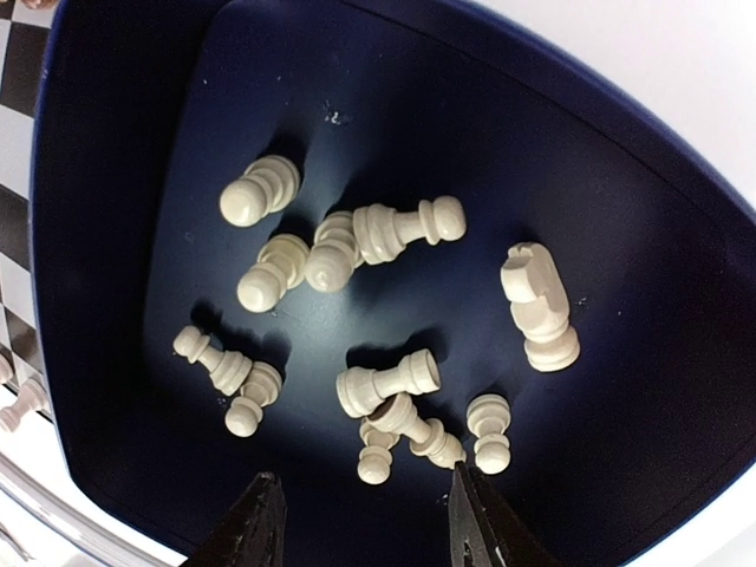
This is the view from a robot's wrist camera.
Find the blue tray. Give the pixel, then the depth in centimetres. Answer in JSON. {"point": [108, 236], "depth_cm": 9.8}
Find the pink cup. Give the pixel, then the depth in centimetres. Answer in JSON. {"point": null, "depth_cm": null}
